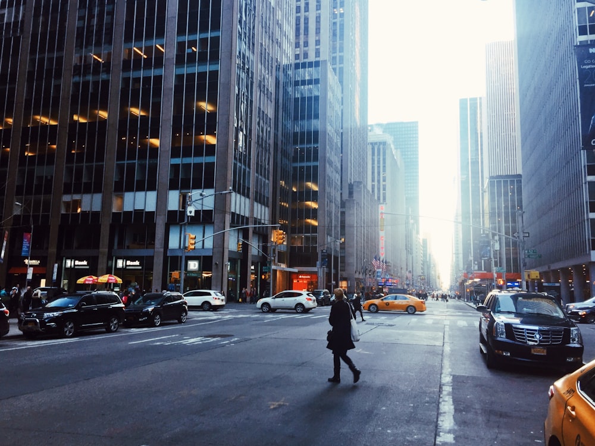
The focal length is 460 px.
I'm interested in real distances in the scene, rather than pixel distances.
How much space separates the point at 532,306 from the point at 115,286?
47.1m

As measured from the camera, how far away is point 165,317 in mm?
22562

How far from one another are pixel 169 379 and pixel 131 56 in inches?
2076

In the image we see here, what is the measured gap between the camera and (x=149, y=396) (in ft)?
25.1

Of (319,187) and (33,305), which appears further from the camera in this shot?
(319,187)

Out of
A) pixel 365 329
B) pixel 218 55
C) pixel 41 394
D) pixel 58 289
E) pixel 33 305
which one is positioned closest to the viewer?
pixel 41 394

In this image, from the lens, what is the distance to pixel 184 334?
1808cm

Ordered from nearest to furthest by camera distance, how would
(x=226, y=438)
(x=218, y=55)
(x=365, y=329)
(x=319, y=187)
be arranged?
1. (x=226, y=438)
2. (x=365, y=329)
3. (x=218, y=55)
4. (x=319, y=187)

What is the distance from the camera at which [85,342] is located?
1555 cm

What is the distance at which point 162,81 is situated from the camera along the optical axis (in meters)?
52.3

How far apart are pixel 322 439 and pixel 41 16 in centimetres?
6682

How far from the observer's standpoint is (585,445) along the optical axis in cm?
299

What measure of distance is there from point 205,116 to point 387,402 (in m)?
47.2

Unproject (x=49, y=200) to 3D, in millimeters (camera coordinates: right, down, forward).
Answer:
(-28323, -2618, 52281)

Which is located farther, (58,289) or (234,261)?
(234,261)

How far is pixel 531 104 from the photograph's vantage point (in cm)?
7888

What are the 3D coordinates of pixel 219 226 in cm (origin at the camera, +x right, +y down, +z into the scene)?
(-818, 40, 4784)

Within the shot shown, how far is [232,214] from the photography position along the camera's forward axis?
5047cm

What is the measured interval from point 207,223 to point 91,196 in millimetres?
14281

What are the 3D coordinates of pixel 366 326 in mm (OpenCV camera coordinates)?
(3284, 4919, 21672)

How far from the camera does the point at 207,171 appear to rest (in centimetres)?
4962

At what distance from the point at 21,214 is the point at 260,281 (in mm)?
29257

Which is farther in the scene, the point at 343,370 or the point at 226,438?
the point at 343,370
